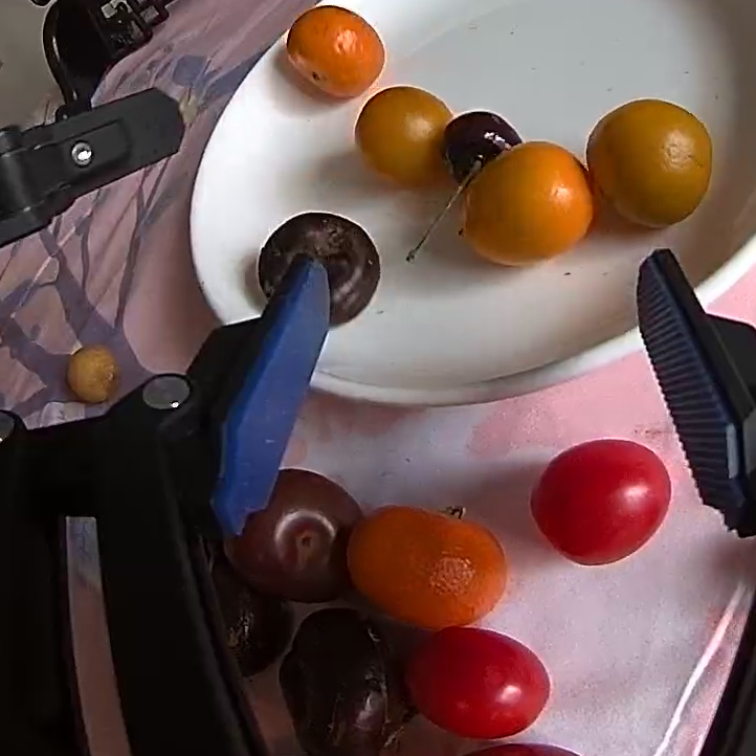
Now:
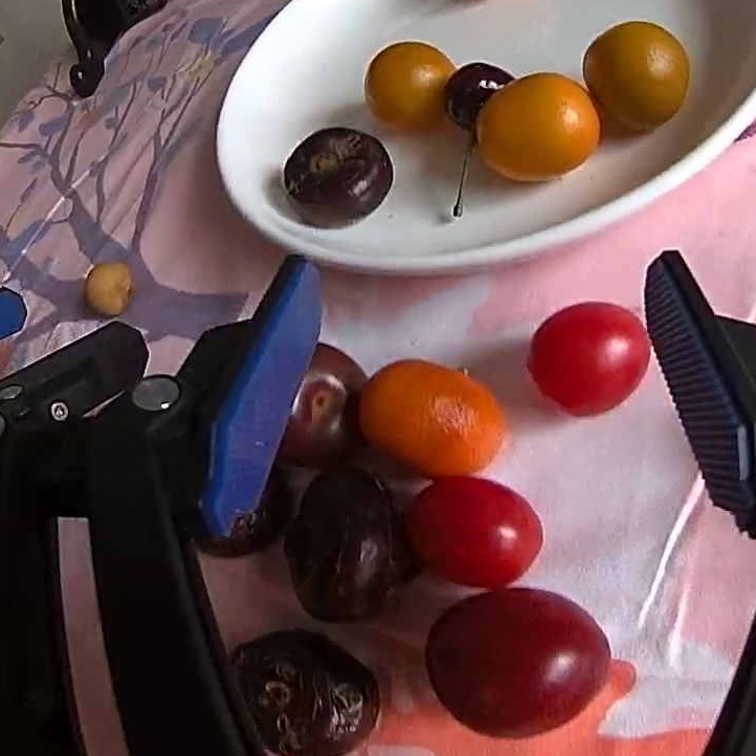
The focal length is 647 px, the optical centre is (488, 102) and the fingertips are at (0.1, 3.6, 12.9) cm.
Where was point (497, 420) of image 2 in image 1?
[499, 565]
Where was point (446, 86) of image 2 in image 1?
[444, 137]
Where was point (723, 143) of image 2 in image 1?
[755, 239]
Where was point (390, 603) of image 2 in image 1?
[391, 748]
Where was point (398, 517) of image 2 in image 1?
[394, 665]
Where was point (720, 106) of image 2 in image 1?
[752, 192]
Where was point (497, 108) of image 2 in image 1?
[493, 183]
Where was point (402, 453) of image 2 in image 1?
[396, 606]
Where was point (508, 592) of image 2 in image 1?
[512, 745]
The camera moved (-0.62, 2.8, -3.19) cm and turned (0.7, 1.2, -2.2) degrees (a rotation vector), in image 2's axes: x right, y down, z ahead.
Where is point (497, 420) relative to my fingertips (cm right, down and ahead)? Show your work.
Same point in image 1: (499, 565)
Lens distortion: too large to triangulate
Depth ~ 15.2 cm
Right of the camera ~ 0.2 cm
Down from the camera ~ 8.2 cm
Offset = (right, down, depth) - fingertips = (0.2, 8.2, 15.2) - (0.1, 3.6, 12.9) = (0.1, 4.6, 2.3) cm
Between the fingers? no
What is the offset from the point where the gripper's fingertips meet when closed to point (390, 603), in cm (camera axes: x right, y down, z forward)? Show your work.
Same point in image 1: (391, 748)
Lens distortion: too large to triangulate
Depth ~ 12.2 cm
Right of the camera ~ -2.4 cm
Down from the camera ~ 12.3 cm
Offset = (right, down, depth) - fingertips = (-2.4, 12.3, 12.2) - (0.1, 3.6, 12.9) = (-2.5, 8.7, -0.7) cm
Between the fingers? no
